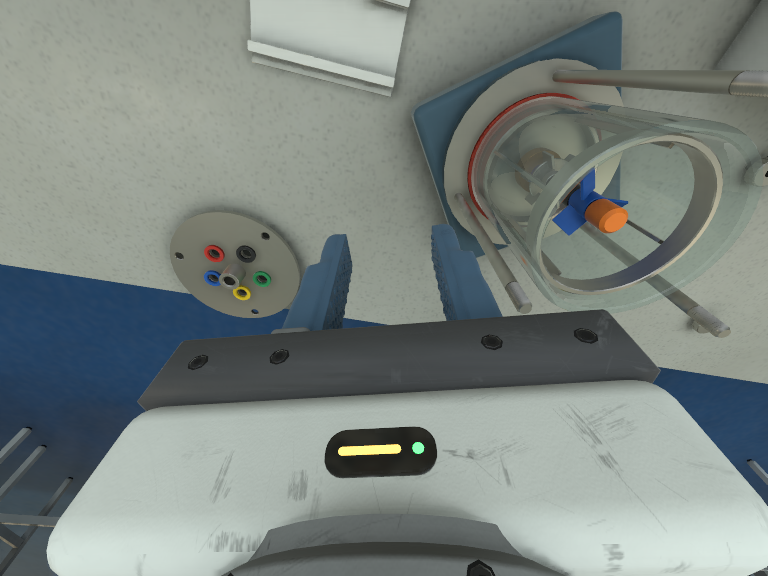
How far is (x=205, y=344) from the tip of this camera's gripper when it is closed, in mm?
103

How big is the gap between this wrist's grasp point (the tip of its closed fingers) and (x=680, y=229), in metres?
0.18

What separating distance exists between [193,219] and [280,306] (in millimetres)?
150

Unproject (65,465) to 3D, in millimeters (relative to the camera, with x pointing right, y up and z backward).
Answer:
(-2474, -1379, -2379)

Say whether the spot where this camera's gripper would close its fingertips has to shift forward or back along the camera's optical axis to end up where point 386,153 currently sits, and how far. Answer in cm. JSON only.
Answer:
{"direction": "forward", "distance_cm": 16.3}

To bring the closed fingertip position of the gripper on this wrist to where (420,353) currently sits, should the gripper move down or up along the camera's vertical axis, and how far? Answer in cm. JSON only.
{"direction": "down", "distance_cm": 3.7}

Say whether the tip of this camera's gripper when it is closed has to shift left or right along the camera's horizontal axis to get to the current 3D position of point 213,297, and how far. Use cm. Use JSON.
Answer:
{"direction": "left", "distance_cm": 23.8}

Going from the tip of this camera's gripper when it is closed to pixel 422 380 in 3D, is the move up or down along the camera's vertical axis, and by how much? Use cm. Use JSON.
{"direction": "down", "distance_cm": 4.2}

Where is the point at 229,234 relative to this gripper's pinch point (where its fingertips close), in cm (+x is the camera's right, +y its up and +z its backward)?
(-18.8, 4.2, -20.4)

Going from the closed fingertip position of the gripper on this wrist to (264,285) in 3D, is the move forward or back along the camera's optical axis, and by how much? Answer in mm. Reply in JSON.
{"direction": "forward", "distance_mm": 242}

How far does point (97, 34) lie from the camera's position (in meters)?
0.27

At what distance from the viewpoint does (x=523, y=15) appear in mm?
262

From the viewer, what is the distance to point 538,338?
7.0 centimetres

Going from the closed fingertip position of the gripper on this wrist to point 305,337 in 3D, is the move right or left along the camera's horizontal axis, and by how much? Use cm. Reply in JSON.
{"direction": "left", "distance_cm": 2.4}

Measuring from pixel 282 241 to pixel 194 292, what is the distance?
15.4cm

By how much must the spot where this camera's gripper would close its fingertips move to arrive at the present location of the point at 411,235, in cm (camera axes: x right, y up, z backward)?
(3.1, 4.3, -21.9)

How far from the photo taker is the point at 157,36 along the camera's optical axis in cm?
26.9

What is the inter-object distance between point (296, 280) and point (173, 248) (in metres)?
0.15

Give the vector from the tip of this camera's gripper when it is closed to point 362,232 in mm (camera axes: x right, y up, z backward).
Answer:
(-30, 46, -216)

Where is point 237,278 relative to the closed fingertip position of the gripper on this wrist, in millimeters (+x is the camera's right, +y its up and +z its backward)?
(-183, -11, -213)
